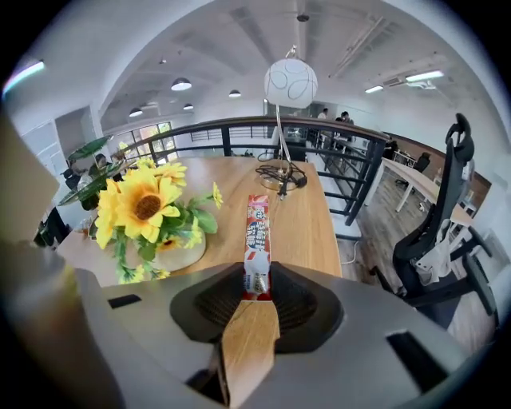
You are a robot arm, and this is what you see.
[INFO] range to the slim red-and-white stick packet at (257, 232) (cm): 12.3
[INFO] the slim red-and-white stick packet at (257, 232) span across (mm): 24
